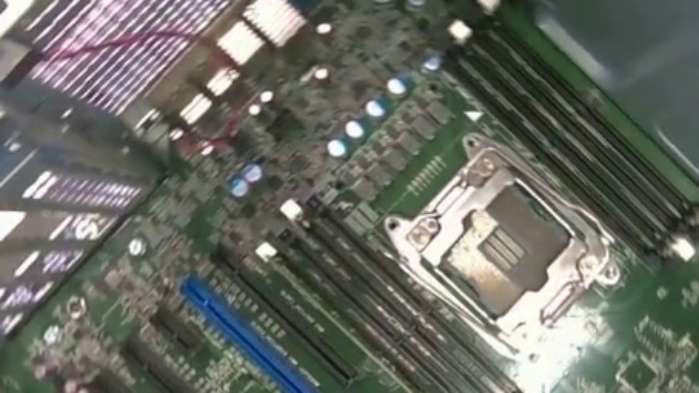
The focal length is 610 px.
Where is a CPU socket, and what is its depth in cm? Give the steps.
Location: (499, 245)
Edges: (443, 186), (567, 308)
Size in the image = √((567 − 443)² + (308 − 186)²) = 174 px
True size ≈ 8.5 cm
Distance = focal length × true size / size in the image = 610 × 8.5 / 174 = 29.8 cm
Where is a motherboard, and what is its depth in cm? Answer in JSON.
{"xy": [430, 238], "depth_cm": 29.3}
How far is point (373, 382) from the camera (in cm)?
29.7
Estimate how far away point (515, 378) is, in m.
0.298
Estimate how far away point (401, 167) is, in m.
0.293
